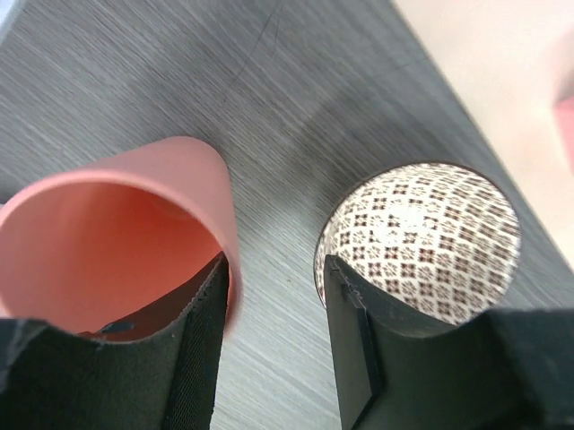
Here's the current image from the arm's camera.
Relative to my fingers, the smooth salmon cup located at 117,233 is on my left.
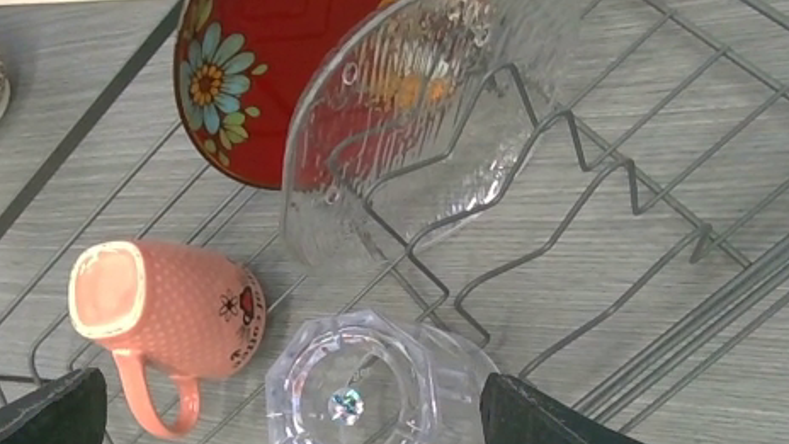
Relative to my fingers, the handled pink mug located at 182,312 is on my left.
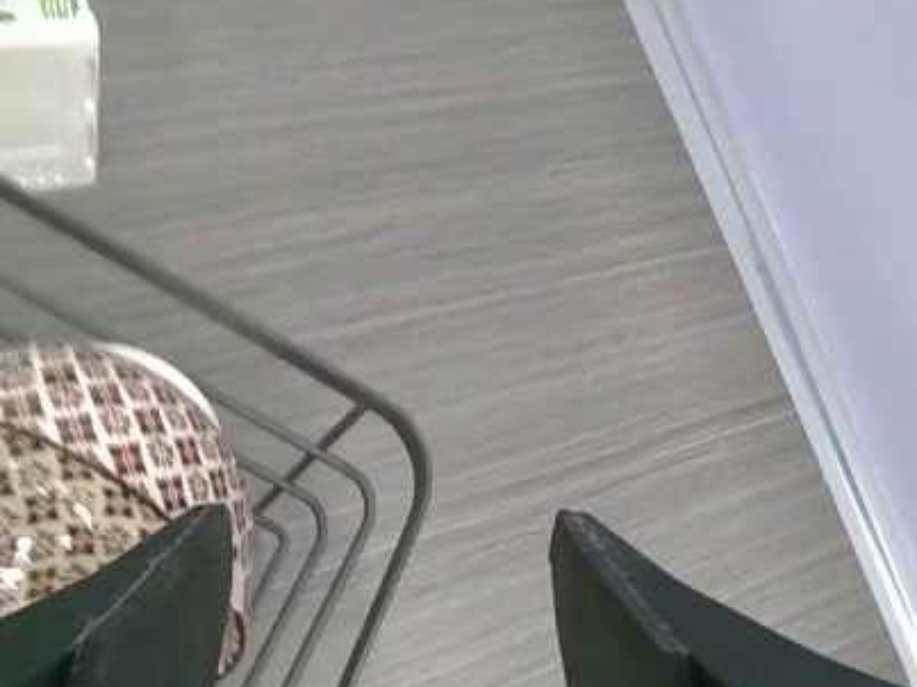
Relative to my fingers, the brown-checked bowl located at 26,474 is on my left.
